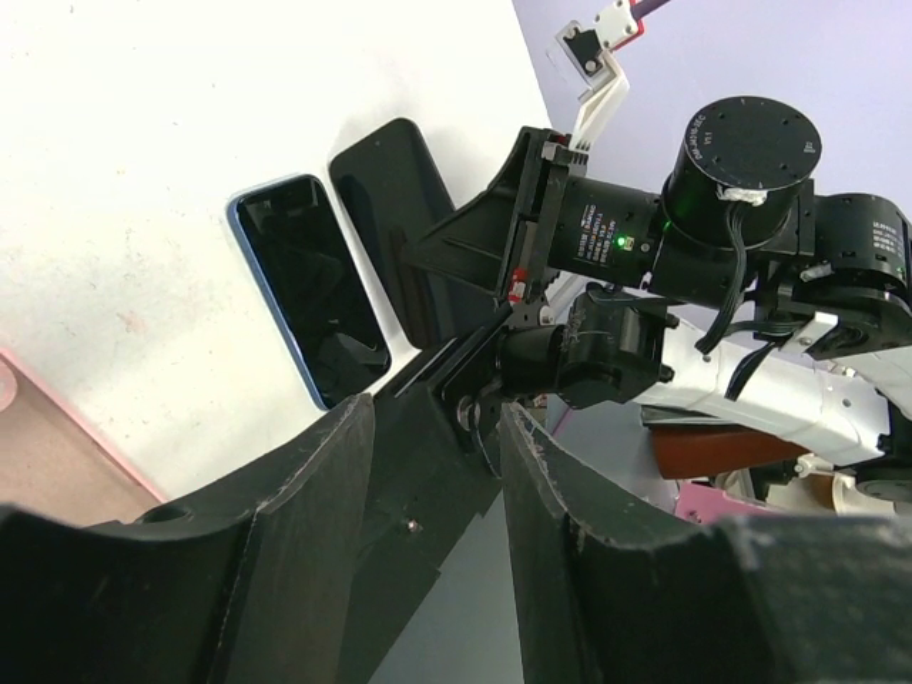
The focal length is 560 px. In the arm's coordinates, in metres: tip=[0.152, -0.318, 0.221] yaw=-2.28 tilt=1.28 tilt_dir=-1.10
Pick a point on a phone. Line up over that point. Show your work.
Phone: at (287, 228)
Going straight down, the gripper lands at: (122, 429)
Offset right in the image ≈ 0.076 m
Offset up in the image ≈ 0.127 m
Image right, in the arm's axes = (cos(yaw), sin(yaw)) = (cos(-2.28), sin(-2.28)) = (-0.651, -0.759)
Image up, in the arm's axes = (-sin(yaw), cos(yaw)) = (0.759, -0.651)
Move = offset right × image right + offset up × image up = 0.076 × (-0.651, -0.759) + 0.127 × (0.759, -0.651) = (0.047, -0.140) m
Target = tip + move = (0.152, -0.318) + (0.047, -0.140) = (0.199, -0.458) m
Distance to move = √(0.047² + (-0.140)²) = 0.148 m
Lined up to begin with (within 0.02 m)? 0.148 ≥ 0.02, so no
